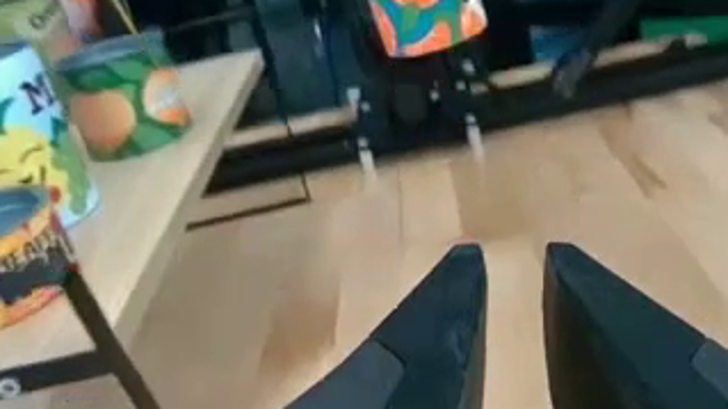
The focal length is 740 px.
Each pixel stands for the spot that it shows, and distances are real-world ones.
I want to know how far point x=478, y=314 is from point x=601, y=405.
0.016 meters
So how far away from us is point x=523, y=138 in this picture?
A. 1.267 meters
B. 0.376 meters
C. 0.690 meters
C. 0.690 meters
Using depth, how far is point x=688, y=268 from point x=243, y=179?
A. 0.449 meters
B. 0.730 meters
A. 0.449 meters
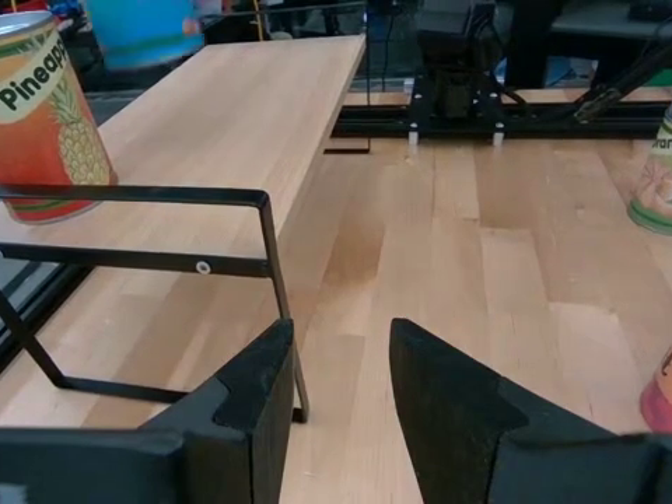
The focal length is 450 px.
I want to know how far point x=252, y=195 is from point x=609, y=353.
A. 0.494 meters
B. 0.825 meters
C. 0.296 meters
C. 0.296 meters
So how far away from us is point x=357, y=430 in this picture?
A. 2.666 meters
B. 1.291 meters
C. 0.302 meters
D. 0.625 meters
C. 0.302 meters
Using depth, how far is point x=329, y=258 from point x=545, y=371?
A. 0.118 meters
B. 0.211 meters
B. 0.211 meters
